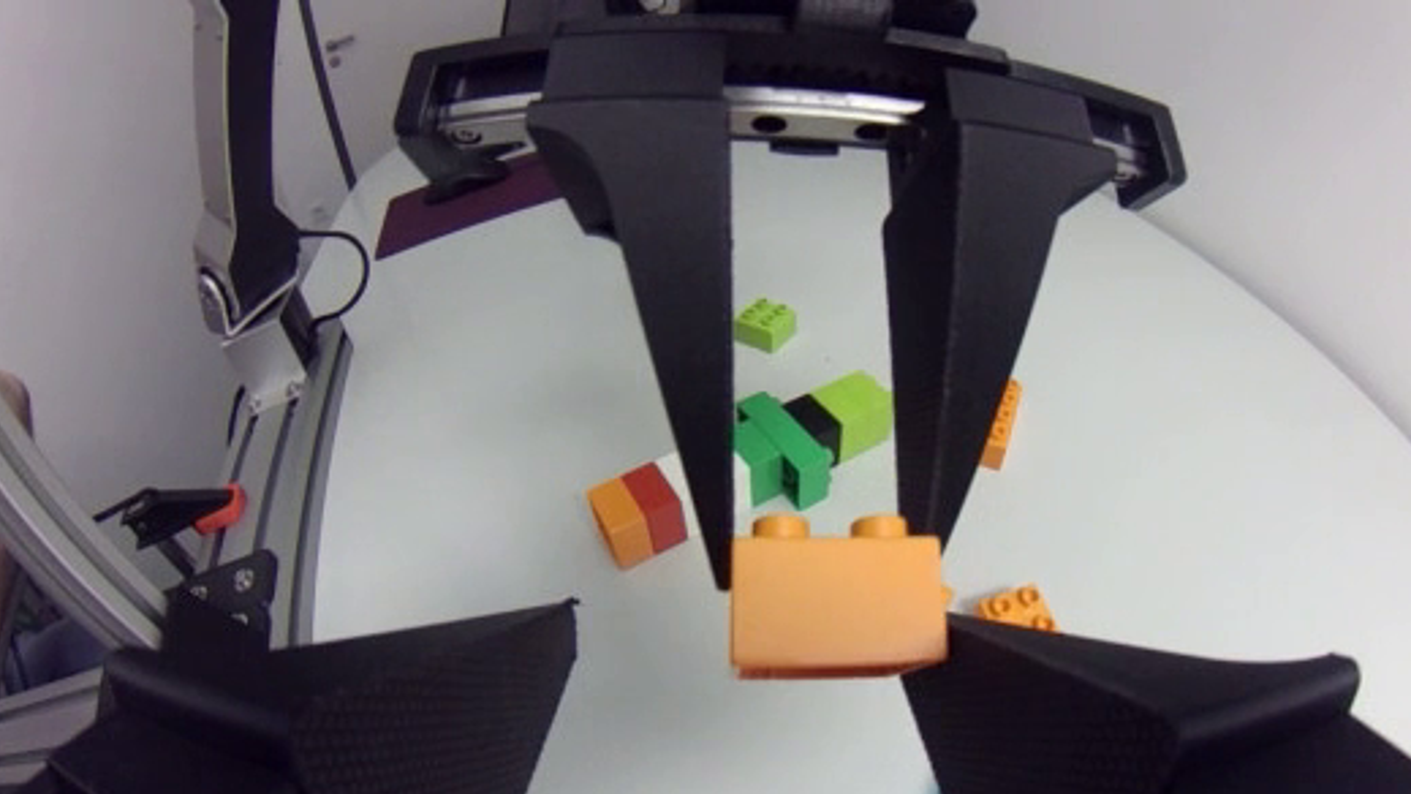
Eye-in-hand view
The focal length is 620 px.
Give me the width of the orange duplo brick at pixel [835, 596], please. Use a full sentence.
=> The span of the orange duplo brick at pixel [835, 596] from edge to edge is 2.0 centimetres.
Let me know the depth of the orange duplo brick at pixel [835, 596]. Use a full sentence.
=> The camera is separated from the orange duplo brick at pixel [835, 596] by 8.7 centimetres.
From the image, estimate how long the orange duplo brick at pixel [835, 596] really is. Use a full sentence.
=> Based on the photo, the length of the orange duplo brick at pixel [835, 596] is estimated at 3.1 centimetres.
